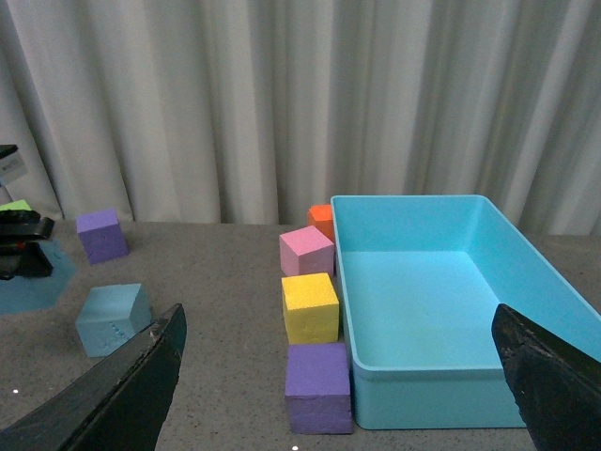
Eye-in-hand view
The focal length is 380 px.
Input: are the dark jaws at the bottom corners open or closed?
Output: They're open, spread wide apart.
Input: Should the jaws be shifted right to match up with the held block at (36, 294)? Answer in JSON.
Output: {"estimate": false}
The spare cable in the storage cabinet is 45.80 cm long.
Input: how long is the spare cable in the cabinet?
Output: 45.80 cm
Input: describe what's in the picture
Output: Colored blocks sit on a brownish-gray surface beside a blue bin, with a pale curtain behind and a black gripper at the left holding a light blue block.
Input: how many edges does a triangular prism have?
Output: 9 edges
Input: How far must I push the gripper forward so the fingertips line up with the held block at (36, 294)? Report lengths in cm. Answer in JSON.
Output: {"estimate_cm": 20.5}
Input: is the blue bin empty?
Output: Yes, it looks empty.
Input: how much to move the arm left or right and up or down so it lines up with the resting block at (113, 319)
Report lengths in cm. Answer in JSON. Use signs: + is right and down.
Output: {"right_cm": -21.5, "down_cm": 22.0}
